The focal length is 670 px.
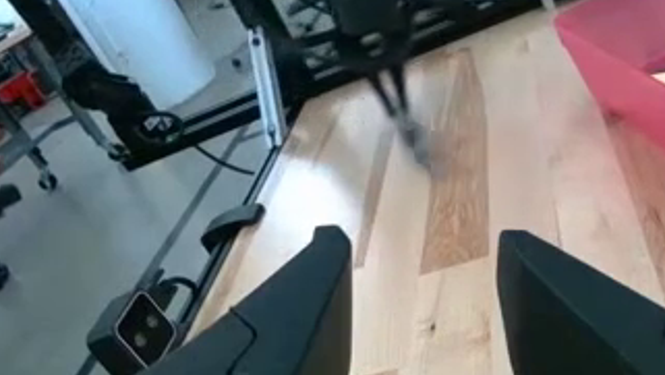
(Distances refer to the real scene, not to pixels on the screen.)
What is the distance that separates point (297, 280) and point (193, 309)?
46.6cm

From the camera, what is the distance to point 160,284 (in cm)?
51.8

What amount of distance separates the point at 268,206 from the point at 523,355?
0.538 m

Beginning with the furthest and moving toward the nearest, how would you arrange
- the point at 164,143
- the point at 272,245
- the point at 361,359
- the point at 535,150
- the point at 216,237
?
1. the point at 164,143
2. the point at 216,237
3. the point at 272,245
4. the point at 535,150
5. the point at 361,359

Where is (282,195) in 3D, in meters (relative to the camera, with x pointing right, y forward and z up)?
(-0.046, 0.632, -0.007)

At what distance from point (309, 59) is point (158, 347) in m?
0.478

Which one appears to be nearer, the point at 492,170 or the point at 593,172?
the point at 593,172

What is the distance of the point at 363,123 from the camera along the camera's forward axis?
68.4 centimetres

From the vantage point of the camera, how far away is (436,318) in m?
0.385

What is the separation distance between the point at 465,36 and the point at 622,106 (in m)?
0.341

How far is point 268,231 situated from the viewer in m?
0.583

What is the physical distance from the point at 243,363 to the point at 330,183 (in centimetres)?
53.9

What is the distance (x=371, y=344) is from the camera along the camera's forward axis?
15.43 inches

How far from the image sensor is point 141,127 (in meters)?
0.943

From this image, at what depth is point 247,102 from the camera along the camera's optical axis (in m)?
0.903

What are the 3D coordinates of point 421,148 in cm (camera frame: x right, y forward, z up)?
(7.7, 57.5, 3.4)

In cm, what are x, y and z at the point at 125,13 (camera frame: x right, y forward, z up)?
(-133.6, 434.2, 112.8)

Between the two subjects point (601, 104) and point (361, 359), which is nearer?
point (361, 359)

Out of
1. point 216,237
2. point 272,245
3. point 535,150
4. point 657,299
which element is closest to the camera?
point 657,299

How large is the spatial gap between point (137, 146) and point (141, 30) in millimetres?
3704

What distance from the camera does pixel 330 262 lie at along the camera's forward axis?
0.090 m

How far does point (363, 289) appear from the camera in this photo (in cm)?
44.3

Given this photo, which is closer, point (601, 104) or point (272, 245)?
point (601, 104)
